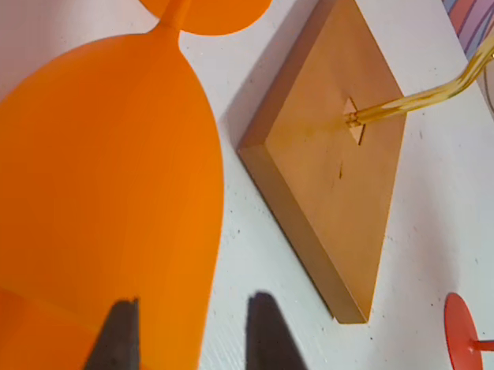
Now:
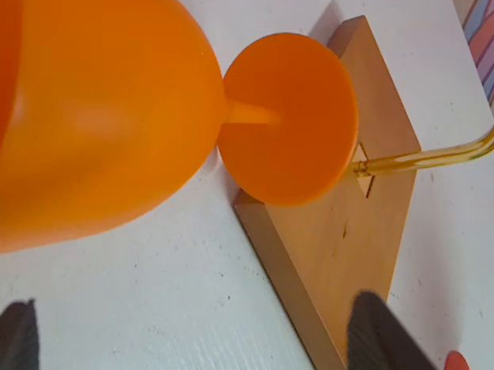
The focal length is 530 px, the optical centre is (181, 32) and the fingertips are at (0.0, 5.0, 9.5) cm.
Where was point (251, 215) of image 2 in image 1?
[253, 156]
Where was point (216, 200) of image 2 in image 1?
[221, 145]
